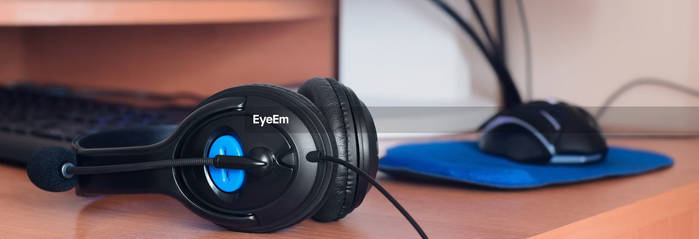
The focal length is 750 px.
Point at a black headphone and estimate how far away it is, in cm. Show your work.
Position in the image: (251, 159)
Opposite edges: (27, 170), (377, 148)
Size in the image = √((377 − 27)² + (170 − 148)²) = 351 px
Actual size ≈ 18.8 cm
Depth = focal length × actual size ÷ size in the image = 750 × 18.8 ÷ 351 = 40.2 cm
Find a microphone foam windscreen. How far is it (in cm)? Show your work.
Position in the image: (51, 169)
Opposite edges: (29, 162), (77, 176)
Size in the image = √((77 − 29)² + (176 − 162)²) = 50 px
Actual size ≈ 2.9 cm
Depth = focal length × actual size ÷ size in the image = 750 × 2.9 ÷ 50 = 43.5 cm
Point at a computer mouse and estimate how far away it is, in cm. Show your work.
Position in the image: (544, 134)
Opposite edges: (482, 131), (604, 138)
Size in the image = √((604 − 482)² + (138 − 131)²) = 122 px
Actual size ≈ 9.7 cm
Depth = focal length × actual size ÷ size in the image = 750 × 9.7 ÷ 122 = 59.6 cm
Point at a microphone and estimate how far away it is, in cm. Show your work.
Position in the image: (66, 172)
Opposite edges: (27, 169), (270, 161)
Size in the image = √((270 − 27)² + (169 − 161)²) = 243 px
Actual size ≈ 13.8 cm
Depth = focal length × actual size ÷ size in the image = 750 × 13.8 ÷ 243 = 42.6 cm
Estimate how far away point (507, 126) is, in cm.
61.1
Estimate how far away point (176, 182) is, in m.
0.406
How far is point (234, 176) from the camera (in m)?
0.396
